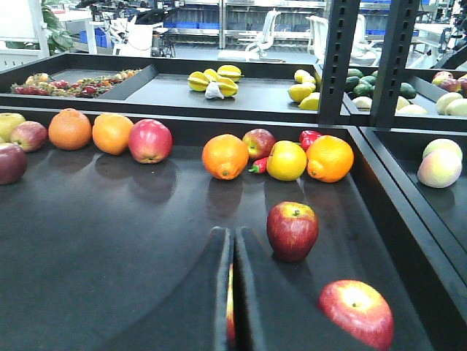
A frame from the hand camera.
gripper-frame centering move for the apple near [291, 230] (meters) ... 0.08 right, then 0.19 down
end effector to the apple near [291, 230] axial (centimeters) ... 32
